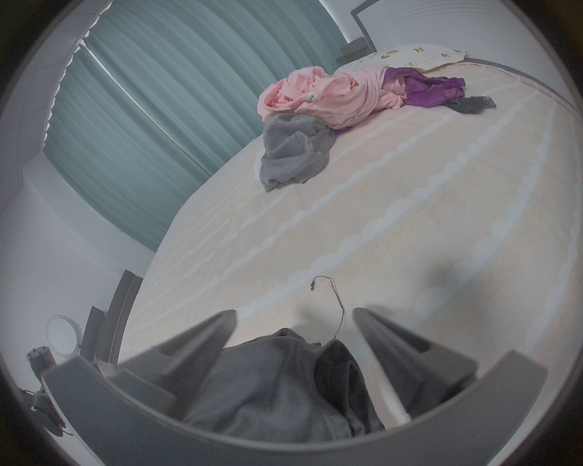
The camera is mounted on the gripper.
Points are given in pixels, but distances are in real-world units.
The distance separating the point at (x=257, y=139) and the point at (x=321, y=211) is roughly 92cm.
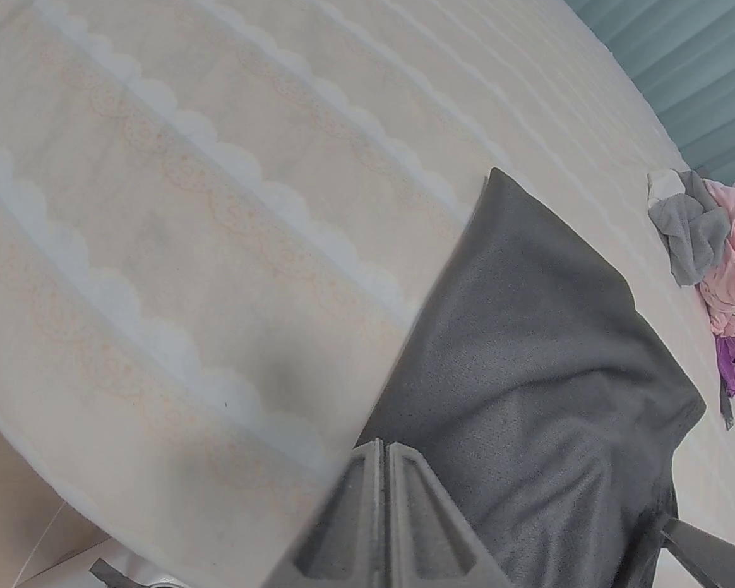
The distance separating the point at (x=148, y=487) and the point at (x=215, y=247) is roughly 9cm.
